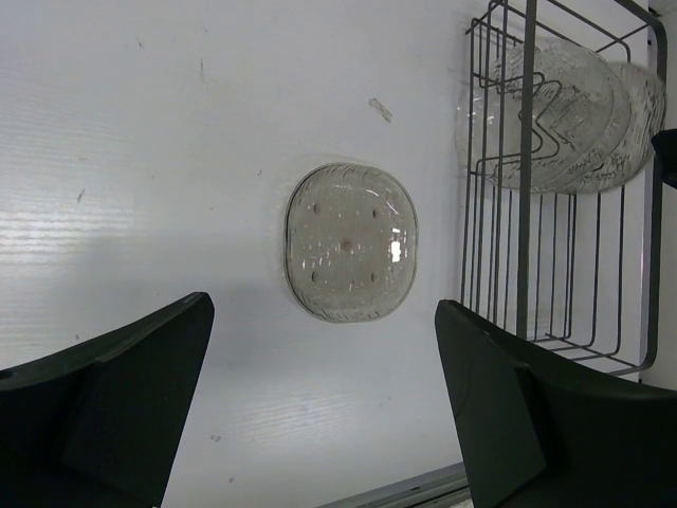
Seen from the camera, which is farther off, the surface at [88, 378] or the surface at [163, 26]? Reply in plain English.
In terms of distance to the camera, between the surface at [88, 378] and the surface at [163, 26] the larger belongs to the surface at [163, 26].
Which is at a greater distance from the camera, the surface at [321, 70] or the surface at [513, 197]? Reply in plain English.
In this photo, of the surface at [321, 70] and the surface at [513, 197], the more distant one is the surface at [513, 197].
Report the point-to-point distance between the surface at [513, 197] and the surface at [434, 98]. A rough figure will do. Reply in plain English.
The Euclidean distance from the surface at [513, 197] to the surface at [434, 98] measures 16 cm.
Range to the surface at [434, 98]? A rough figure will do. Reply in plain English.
The surface at [434, 98] appears at a camera distance of 45 cm.
